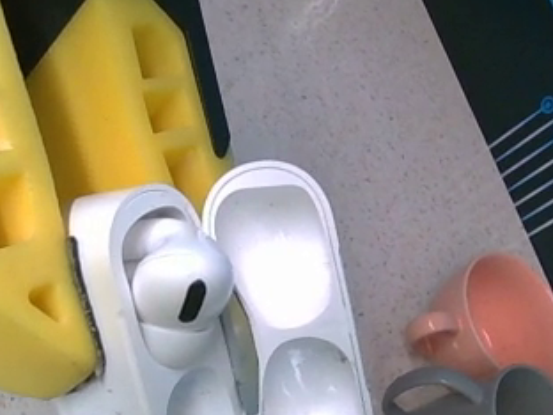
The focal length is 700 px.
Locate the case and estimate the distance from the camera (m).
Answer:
(132, 396), 0.098 m

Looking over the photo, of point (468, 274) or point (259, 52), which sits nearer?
point (468, 274)

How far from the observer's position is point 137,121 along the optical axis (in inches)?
4.88

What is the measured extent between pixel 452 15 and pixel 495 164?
192 millimetres

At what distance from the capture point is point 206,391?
10.5 cm

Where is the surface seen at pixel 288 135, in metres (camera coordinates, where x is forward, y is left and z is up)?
(0.604, -0.011, 0.062)

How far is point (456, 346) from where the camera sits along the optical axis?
1.638 feet

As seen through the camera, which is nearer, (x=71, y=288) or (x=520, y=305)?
(x=71, y=288)

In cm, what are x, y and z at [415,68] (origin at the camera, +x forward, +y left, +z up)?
(76.8, -15.6, 15.5)

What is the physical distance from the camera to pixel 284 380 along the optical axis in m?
0.108

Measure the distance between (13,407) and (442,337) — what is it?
0.949 ft

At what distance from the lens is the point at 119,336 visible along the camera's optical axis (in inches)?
3.81

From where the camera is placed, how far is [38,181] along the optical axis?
3.91 inches

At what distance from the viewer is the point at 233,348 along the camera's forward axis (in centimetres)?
11.0

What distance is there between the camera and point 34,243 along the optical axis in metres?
0.095

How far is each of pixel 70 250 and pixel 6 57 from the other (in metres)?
0.028

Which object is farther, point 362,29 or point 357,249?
point 362,29

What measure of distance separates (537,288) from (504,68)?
299 mm
